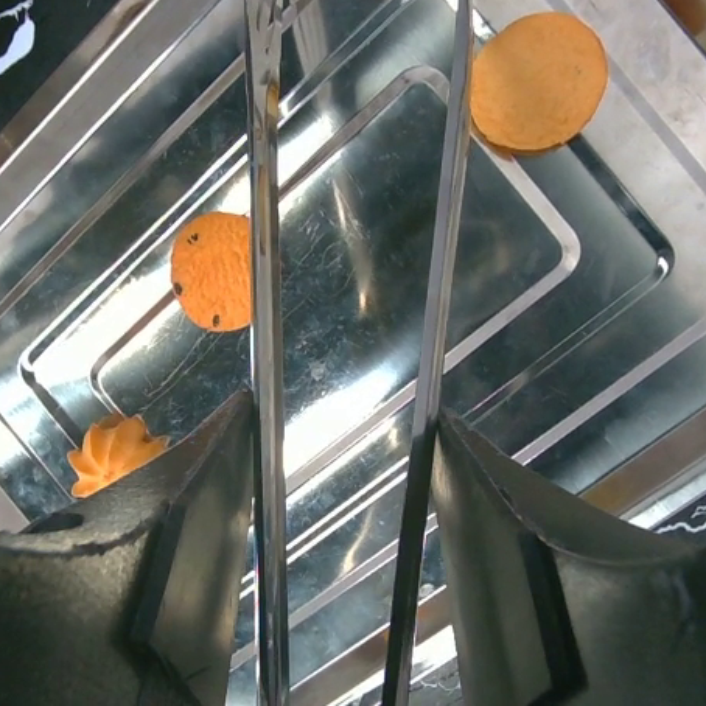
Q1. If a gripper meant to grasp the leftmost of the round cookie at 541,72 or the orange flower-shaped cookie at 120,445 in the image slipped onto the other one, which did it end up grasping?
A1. the round cookie

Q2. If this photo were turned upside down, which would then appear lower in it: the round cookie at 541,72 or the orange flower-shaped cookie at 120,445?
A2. the round cookie

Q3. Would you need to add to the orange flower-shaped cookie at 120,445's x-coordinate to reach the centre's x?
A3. yes

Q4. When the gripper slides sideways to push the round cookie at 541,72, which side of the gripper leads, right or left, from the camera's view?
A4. right

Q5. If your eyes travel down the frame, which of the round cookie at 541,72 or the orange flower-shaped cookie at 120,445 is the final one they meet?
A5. the orange flower-shaped cookie

